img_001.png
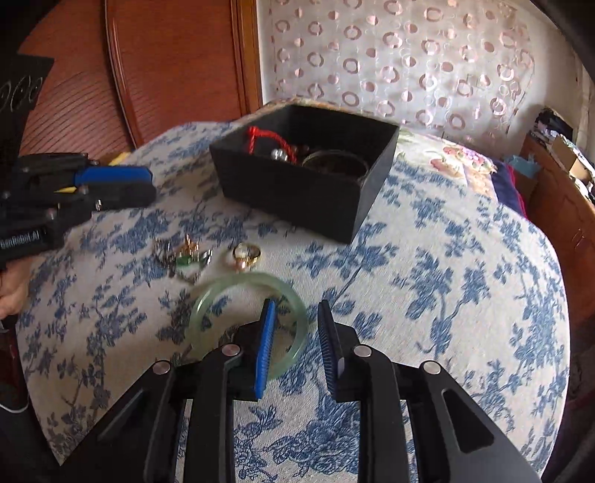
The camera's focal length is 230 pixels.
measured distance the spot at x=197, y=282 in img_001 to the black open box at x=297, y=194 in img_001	93 mm
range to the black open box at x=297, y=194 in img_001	152 mm
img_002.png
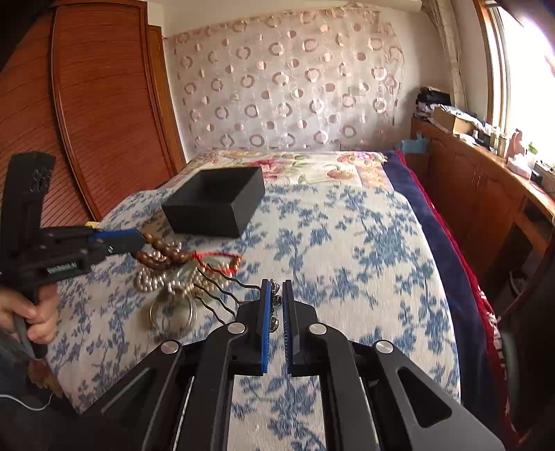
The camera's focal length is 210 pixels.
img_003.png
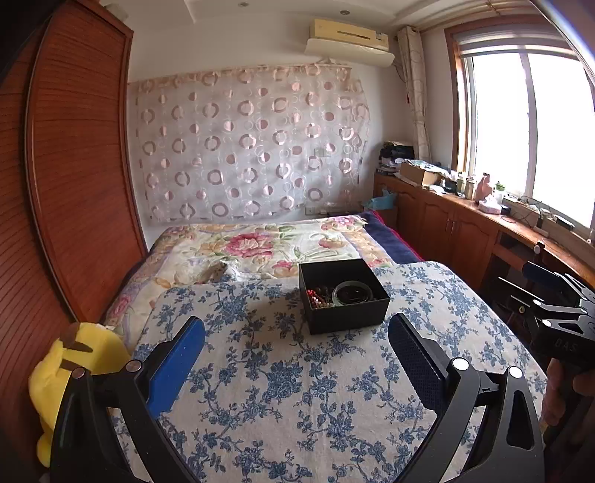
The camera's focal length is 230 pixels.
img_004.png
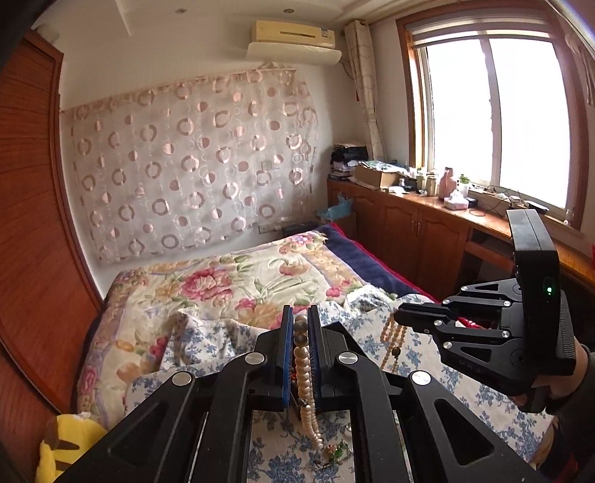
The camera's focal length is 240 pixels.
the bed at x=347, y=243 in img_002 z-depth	268 mm
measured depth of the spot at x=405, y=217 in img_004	1552 mm
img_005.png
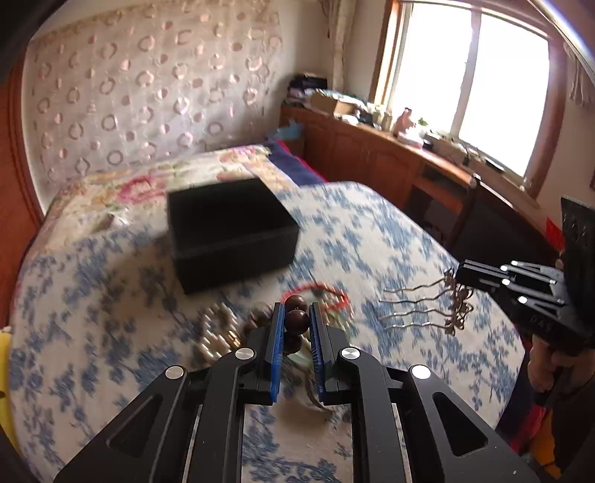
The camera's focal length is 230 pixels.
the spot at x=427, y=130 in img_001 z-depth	1520 mm
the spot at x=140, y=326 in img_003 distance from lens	609 mm
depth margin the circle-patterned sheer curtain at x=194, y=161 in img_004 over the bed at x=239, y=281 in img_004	616 mm
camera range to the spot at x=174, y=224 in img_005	256 mm
